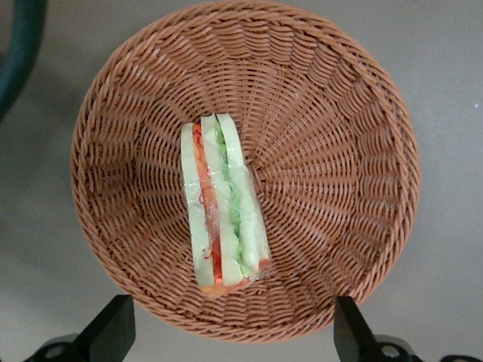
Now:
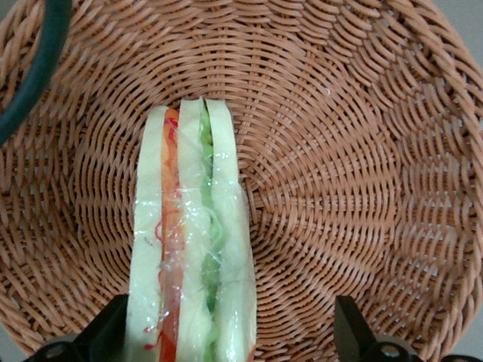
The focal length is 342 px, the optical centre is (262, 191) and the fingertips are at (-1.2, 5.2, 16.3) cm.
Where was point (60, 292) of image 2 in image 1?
[140, 255]
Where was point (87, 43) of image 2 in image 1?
[136, 91]
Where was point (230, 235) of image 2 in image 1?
[242, 195]
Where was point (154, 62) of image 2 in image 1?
[179, 94]
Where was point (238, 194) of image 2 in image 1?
[245, 171]
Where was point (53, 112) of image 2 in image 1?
[120, 138]
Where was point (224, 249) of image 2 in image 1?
[240, 202]
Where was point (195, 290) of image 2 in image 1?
[226, 226]
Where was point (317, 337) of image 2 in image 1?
[317, 266]
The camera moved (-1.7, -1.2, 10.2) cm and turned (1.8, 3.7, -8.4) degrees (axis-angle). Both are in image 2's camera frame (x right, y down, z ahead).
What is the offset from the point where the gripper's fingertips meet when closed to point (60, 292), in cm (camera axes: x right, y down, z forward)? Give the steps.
Same point in image 1: (140, 255)
Lens distortion: small
Corrected for the turn = (140, 255) rotated by (-1.8, -3.7, 8.4) degrees = (105, 247)
Disparity in x = 105 − 60 = 45 px
Pixels from centre = 105 − 262 = -157 px
Depth = (focal length × move right − pixels from centre × move ahead) ÷ disparity = (342 × (-1.7) − (-157) × 10.2) ÷ 45 = (-581.4 − (-1601.4)) ÷ 45 = 1020 ÷ 45 = 22.7 cm
Right of the camera ≈ -13.6 cm
Down from the camera ≈ 6.7 cm
From the fingertips = (right, down, depth) − fingertips = (-13.6, 6.7, 22.7) − (-1.2, 5.2, 16.3) = (-12.4, 1.5, 6.4) cm
If I closed now, would that point be between the fingertips? no
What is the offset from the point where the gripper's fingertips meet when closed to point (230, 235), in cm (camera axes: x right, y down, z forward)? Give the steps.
Same point in image 1: (242, 195)
Lens distortion: small
Corrected for the turn = (242, 195) rotated by (-1.8, -3.7, 8.4) degrees = (219, 201)
Disparity in y = 201 − 235 = -34 px
Pixels from centre = 201 − 191 = 10 px
Depth = (focal length × move down − pixels from centre × move ahead) ÷ disparity = (342 × (-1.2) − 10 × 10.2) ÷ (-34) = (-410.4 − 102) ÷ (-34) = -512.4 ÷ (-34) = 15.1 cm
Right of the camera = (x − centre x) × depth ÷ focal length = (230 − 262) × 15.1 ÷ 342 = -1.4 cm
Down from the camera = (y − centre y) × depth ÷ focal length = (235 − 191) × 15.1 ÷ 342 = 1.9 cm
From the fingertips = (right, down, depth) − fingertips = (-1.4, 1.9, 15.1) − (-1.2, 5.2, 16.3) = (-0.2, -3.3, -1.2) cm
If I closed now, would that point be between the fingertips? no
